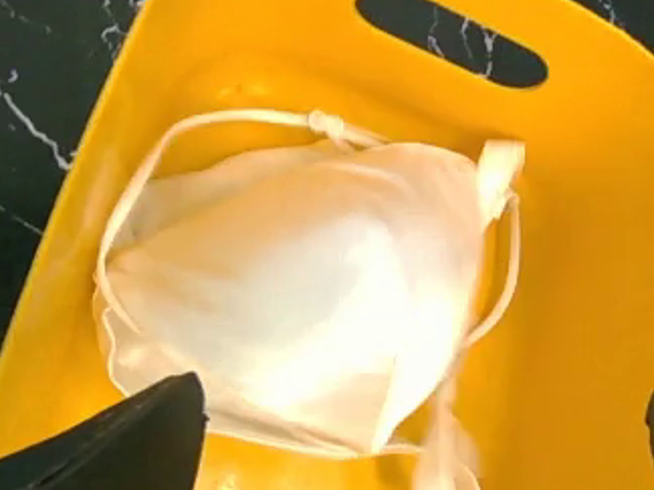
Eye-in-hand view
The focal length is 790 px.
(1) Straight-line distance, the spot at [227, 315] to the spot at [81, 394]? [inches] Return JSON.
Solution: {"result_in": 3.1}
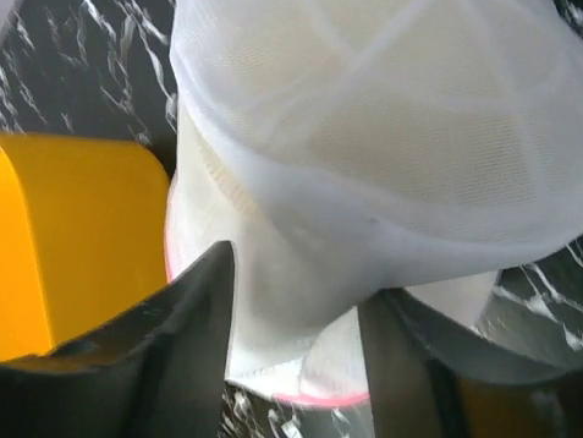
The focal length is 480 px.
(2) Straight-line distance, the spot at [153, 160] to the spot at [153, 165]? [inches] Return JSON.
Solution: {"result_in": 0.2}
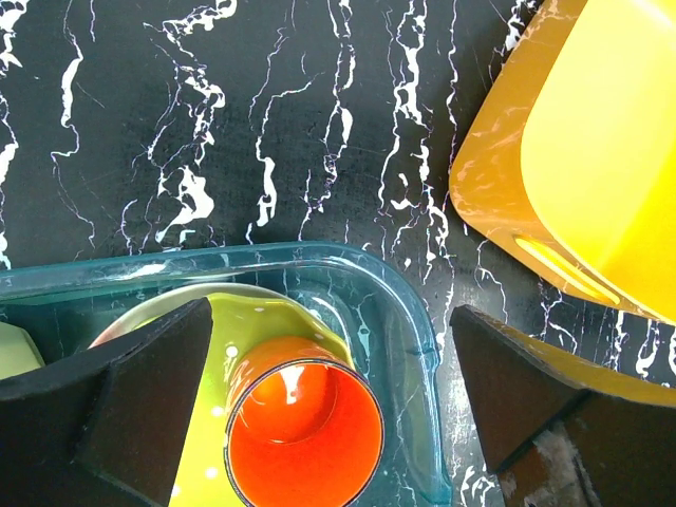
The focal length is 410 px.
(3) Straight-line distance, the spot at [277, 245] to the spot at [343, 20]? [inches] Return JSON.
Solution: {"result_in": 8.1}
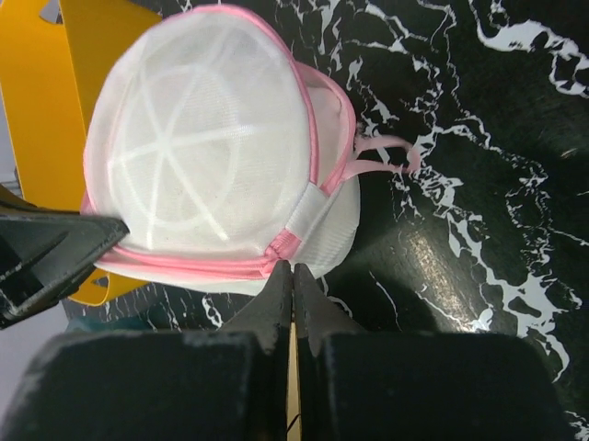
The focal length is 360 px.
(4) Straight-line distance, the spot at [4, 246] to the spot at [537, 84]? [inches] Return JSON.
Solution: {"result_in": 13.1}
